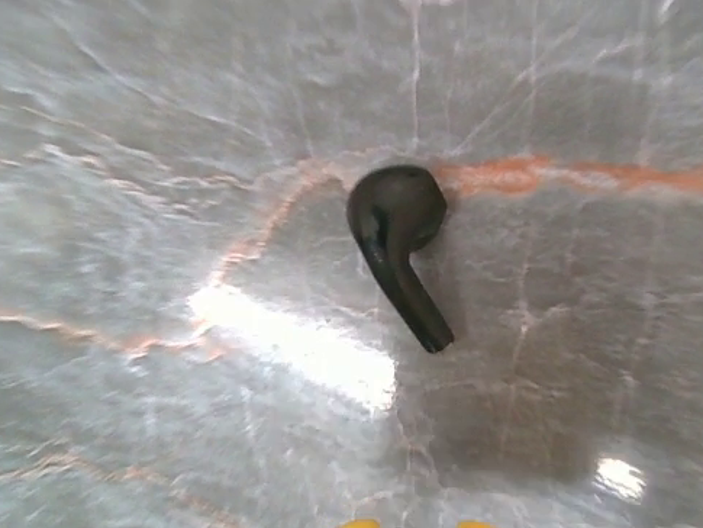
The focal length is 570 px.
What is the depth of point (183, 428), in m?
0.122
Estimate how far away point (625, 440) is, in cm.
10.4
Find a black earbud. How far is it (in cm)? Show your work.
Position in the image: (396, 208)
Opposite edges: (393, 167), (403, 318)
Span in the image = sqrt((403 - 393)^2 + (318 - 167)^2) = 151 px
True span: about 2.5 cm
Depth = focal length * true span / span in the image = 570 * 2.5 / 151 = 9.4 cm
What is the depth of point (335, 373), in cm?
11.2
